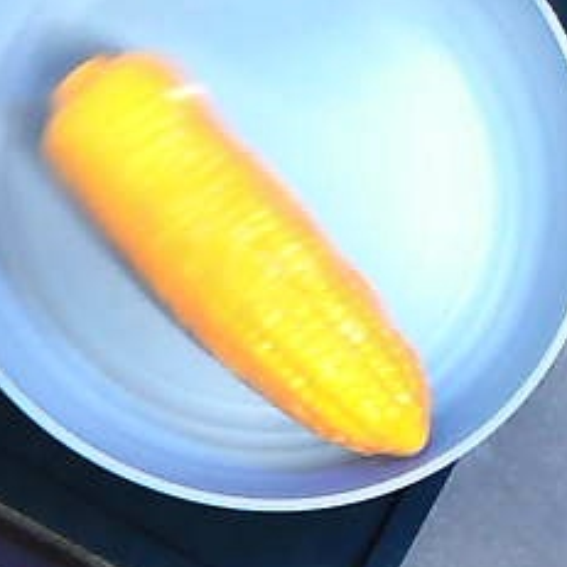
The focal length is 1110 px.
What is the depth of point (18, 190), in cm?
33.2
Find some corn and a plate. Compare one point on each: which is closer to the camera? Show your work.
Corn: at (239, 281), depth ≈ 31.0 cm
Plate: at (455, 74), depth ≈ 36.5 cm
Depths: 31.0 < 36.5
Closer: corn
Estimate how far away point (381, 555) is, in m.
0.340
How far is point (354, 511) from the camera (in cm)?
34.2
